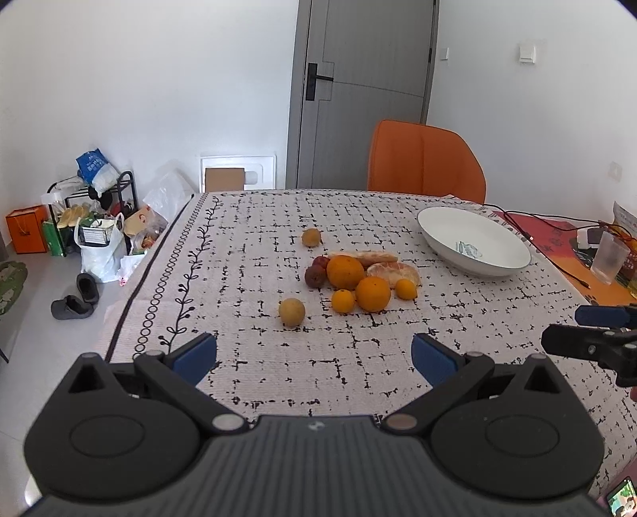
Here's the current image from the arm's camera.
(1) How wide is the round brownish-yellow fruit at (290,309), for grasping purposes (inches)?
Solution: 1 inch
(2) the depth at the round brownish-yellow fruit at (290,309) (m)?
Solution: 0.28 metres
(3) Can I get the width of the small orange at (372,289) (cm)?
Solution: 4 centimetres
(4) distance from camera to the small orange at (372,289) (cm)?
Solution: 30 centimetres
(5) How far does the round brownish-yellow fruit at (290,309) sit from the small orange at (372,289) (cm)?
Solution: 9 centimetres
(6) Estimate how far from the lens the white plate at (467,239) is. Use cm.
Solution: 48 centimetres
